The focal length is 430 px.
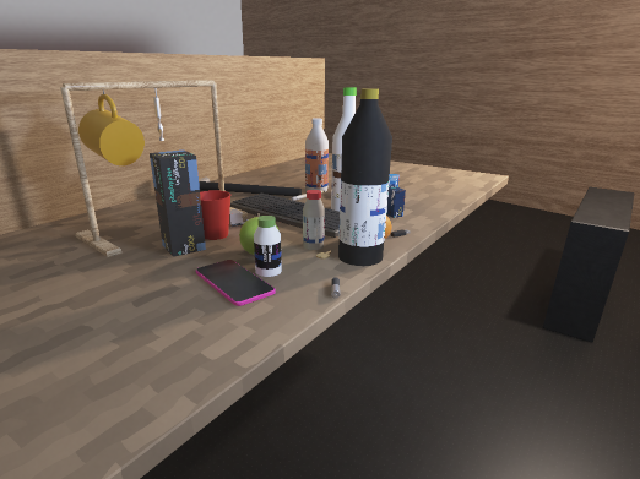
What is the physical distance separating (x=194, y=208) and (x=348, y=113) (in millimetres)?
447

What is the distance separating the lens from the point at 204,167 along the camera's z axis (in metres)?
1.40

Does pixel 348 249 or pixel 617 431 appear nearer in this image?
pixel 348 249

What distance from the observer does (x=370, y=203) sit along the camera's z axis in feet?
2.54

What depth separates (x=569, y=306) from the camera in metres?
1.91

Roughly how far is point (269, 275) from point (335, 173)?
1.365ft

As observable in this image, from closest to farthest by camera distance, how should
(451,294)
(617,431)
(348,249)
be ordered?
(348,249) → (617,431) → (451,294)

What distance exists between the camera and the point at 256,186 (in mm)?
1274

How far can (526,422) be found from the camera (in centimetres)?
145.5

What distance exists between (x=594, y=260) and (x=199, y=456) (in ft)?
5.54

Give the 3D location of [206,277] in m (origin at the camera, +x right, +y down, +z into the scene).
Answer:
(-0.200, 0.067, 0.746)

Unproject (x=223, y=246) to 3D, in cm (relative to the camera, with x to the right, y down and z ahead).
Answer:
(-20.4, 1.6, 89.9)

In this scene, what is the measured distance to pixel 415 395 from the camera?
5.135 feet

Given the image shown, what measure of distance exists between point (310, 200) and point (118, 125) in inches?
15.54

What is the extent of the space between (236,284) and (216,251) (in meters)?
0.18

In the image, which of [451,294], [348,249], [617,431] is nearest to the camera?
[348,249]

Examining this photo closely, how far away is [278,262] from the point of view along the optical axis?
77.3 cm

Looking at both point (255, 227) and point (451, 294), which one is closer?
point (255, 227)

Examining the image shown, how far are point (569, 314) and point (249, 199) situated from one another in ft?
5.08

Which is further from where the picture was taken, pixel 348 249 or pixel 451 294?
pixel 451 294

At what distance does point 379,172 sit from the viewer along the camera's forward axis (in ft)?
2.49

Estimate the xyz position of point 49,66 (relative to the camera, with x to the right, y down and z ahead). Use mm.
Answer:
(-611, -390, 970)

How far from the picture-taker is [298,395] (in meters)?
1.55
